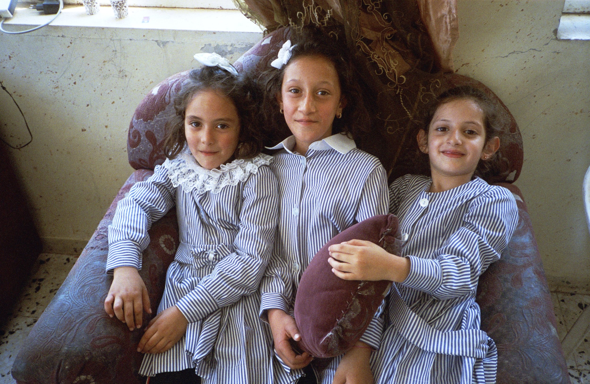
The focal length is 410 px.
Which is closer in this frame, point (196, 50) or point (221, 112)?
point (221, 112)

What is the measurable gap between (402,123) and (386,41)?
0.84 ft

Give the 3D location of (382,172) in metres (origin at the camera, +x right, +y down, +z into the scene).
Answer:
(0.25, -0.06, 1.19)

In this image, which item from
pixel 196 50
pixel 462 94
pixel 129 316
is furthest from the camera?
pixel 196 50

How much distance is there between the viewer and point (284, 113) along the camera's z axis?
124 cm

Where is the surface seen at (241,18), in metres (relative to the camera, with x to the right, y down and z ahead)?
(-0.22, -0.72, 1.71)

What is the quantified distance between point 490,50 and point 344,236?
0.94 metres

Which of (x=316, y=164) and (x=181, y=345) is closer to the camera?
(x=181, y=345)

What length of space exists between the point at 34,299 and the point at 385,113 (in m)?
1.65

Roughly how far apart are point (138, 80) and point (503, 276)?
1.48m

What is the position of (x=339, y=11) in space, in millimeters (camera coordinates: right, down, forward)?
(126, -508, 1160)

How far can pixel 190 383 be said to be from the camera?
1048 millimetres

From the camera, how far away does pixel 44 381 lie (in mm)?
914

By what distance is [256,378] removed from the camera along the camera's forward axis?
3.34 ft

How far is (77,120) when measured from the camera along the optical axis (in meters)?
1.76

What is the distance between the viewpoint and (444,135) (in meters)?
1.18

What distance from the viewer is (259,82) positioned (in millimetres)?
1353

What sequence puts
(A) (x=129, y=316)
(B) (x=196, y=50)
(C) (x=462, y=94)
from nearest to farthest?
(A) (x=129, y=316)
(C) (x=462, y=94)
(B) (x=196, y=50)

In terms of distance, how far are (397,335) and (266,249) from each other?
416 mm

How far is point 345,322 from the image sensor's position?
866 mm

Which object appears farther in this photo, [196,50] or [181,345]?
[196,50]

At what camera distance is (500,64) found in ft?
4.73

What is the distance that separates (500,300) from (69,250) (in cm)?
194
